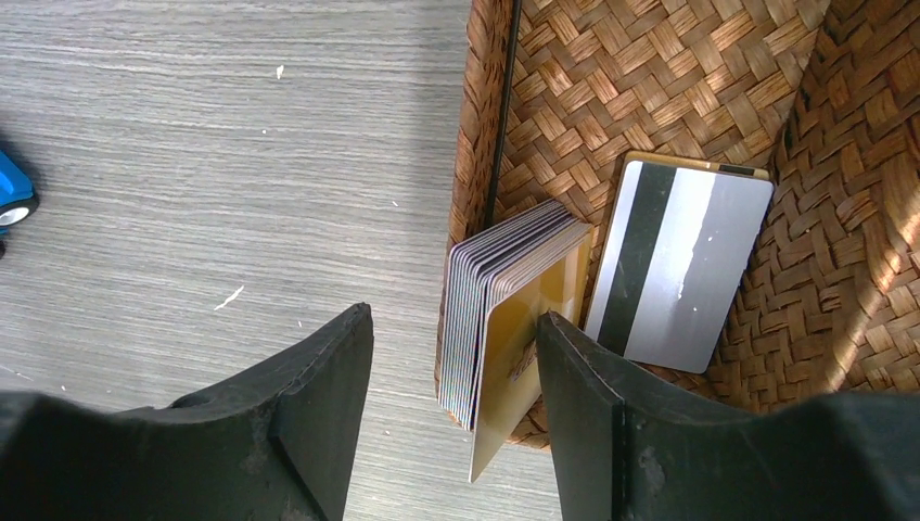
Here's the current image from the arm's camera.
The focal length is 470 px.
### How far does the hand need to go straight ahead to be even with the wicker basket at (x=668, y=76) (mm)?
83 millimetres

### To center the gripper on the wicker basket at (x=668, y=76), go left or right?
right

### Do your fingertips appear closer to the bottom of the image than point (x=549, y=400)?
no

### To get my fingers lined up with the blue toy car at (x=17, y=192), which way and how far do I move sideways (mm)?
left: 222 millimetres

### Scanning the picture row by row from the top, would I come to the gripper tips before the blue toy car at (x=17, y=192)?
no

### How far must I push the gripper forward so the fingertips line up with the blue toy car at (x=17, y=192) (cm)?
9.4 centimetres

